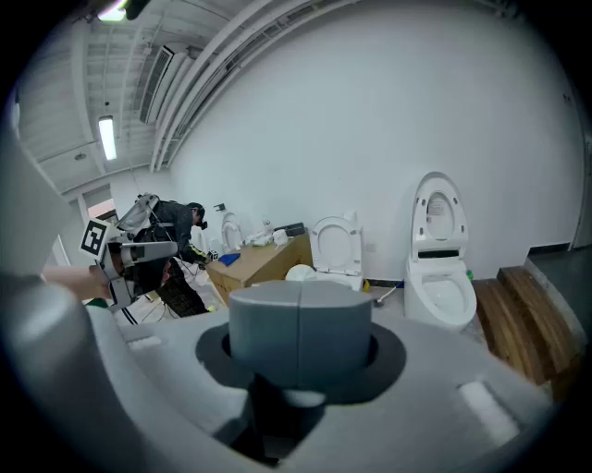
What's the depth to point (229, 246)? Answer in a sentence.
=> The distance from the camera to point (229, 246) is 164.0 cm.
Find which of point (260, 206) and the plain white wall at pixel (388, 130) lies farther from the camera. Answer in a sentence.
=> Ranking point (260, 206) and the plain white wall at pixel (388, 130) by depth, the farther comes out as point (260, 206).
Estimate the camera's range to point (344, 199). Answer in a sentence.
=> The distance between the lens and point (344, 199) is 109.5 cm.
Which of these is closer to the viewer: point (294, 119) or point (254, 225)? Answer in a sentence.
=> Of point (294, 119) and point (254, 225), the lower depth value goes to point (294, 119).
